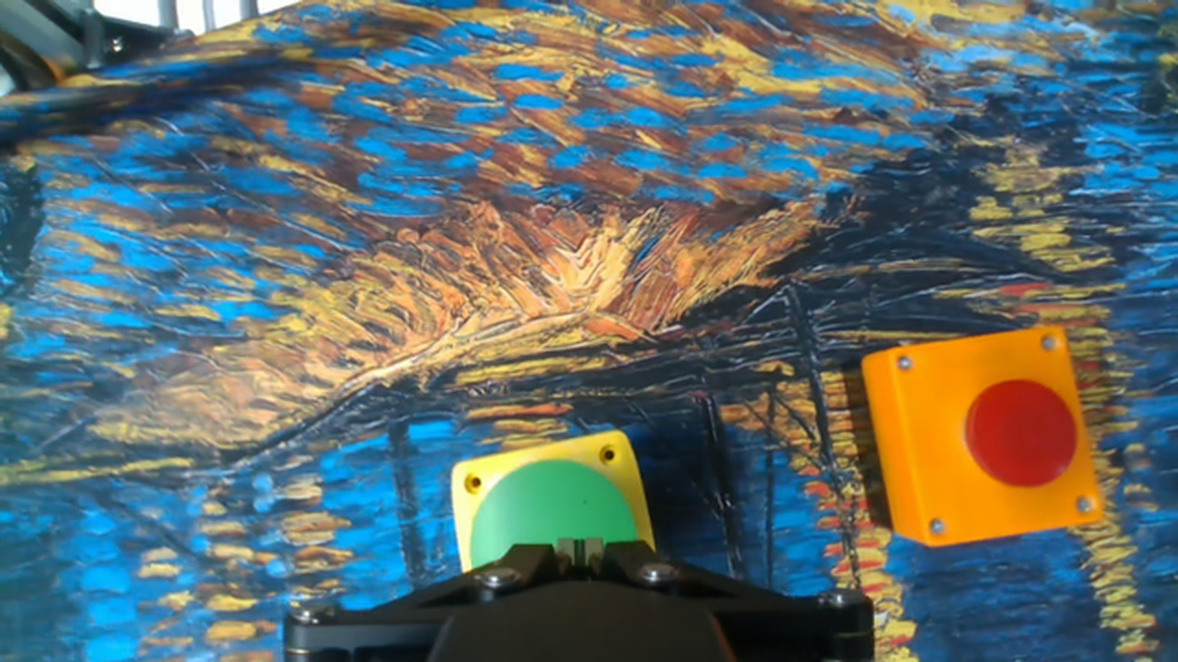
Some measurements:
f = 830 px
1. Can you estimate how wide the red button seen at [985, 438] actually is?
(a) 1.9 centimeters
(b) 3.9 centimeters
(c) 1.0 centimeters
(b) 3.9 centimeters
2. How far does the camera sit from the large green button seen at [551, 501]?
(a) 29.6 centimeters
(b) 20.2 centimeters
(a) 29.6 centimeters
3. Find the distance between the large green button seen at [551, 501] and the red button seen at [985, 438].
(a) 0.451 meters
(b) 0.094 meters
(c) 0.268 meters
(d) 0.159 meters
(d) 0.159 meters
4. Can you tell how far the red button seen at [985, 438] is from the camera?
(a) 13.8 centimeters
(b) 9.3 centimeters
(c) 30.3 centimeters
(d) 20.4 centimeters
(c) 30.3 centimeters
